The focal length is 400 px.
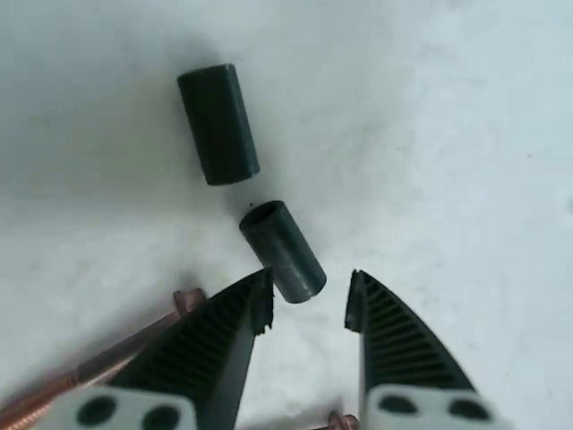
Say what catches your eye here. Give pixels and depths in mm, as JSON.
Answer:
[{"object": "black sleeve", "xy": [281, 250], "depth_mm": 140}]

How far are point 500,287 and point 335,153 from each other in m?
0.126

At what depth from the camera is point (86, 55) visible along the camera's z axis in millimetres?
116

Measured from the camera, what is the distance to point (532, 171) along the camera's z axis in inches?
8.12

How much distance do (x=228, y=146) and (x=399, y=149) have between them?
7.6cm

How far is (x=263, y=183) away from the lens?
14.6 centimetres

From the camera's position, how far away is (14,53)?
0.356ft

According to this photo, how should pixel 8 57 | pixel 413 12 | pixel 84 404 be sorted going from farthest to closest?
pixel 413 12
pixel 8 57
pixel 84 404

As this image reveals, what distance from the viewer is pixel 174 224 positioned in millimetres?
136

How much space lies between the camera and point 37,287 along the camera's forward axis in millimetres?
123

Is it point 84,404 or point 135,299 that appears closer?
point 84,404

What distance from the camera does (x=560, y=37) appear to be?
0.637ft

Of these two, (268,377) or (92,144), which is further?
(268,377)

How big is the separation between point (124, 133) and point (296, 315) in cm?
9.3

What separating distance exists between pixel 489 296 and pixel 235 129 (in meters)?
0.164

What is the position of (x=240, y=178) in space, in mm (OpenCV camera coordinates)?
(-18, -12, 132)

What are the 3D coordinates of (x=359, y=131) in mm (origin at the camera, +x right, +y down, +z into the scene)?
(25, -33, 158)

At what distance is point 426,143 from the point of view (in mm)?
173
